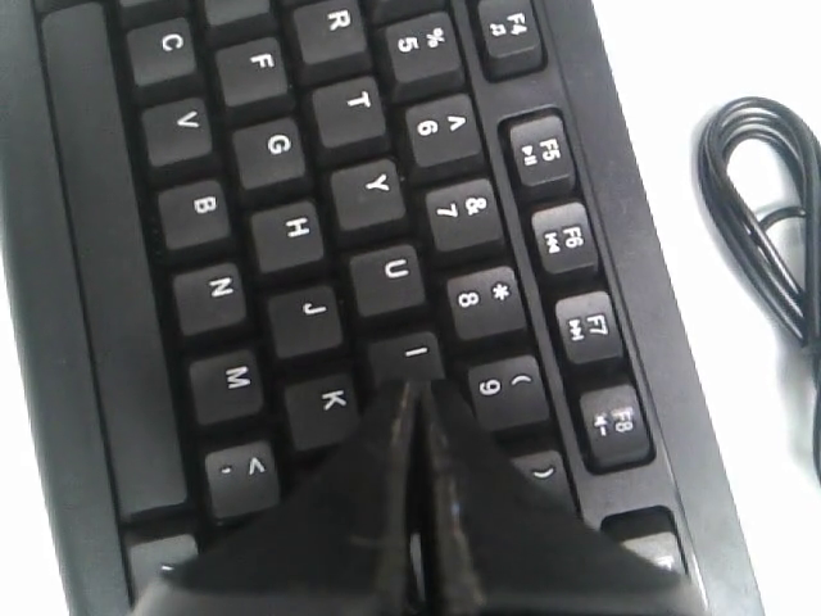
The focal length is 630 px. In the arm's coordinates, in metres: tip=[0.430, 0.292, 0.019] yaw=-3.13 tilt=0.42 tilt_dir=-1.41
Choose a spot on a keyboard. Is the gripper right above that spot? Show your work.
Keyboard: pixel (280, 205)
Going straight down, the gripper lands at: (419, 448)
Gap right in the image ≈ -0.031 m
Gap up in the image ≈ 0.050 m
Image right, in the arm's axes = (cos(yaw), sin(yaw)) = (cos(-3.13), sin(-3.13)) = (-1.000, -0.012)
Image up, in the arm's axes = (-sin(yaw), cos(yaw)) = (0.012, -1.000)
Move = gap right × image right + gap up × image up = -0.031 × (-1.000, -0.012) + 0.050 × (0.012, -1.000) = (0.032, -0.050) m
New position = tip + move = (0.430, 0.292) + (0.032, -0.050) = (0.462, 0.242) m
Length of the move = √(0.032² + (-0.050)²) = 0.059 m
Lined up (within 0.02 m)? 0.059 ≥ 0.02, so no
